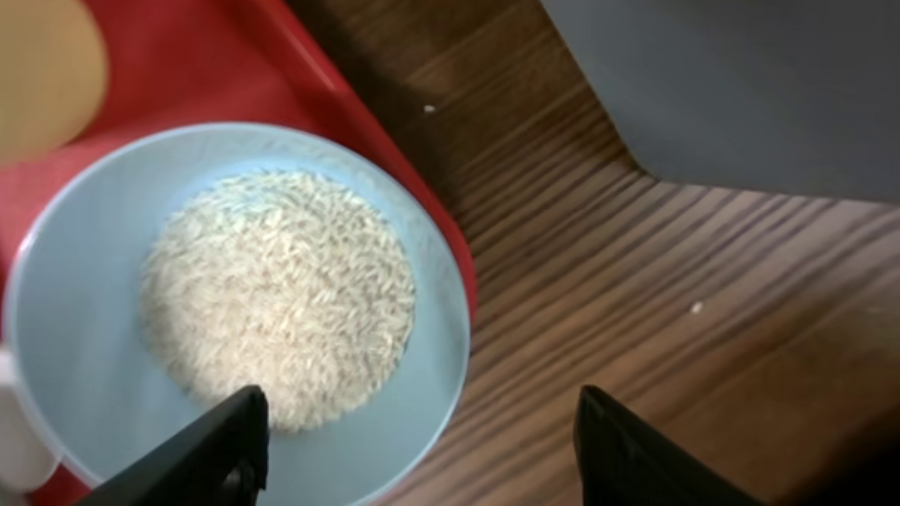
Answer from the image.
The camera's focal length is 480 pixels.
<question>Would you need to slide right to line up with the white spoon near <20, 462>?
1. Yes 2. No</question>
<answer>2.</answer>
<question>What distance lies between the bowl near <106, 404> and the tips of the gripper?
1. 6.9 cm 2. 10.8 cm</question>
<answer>2.</answer>
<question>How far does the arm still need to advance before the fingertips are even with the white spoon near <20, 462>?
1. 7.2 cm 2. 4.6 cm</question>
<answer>2.</answer>
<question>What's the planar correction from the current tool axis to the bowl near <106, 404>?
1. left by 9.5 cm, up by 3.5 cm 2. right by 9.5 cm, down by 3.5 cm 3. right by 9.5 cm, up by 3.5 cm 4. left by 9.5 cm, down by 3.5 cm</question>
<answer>4.</answer>
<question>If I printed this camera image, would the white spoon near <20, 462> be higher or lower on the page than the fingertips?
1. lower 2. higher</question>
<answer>1.</answer>
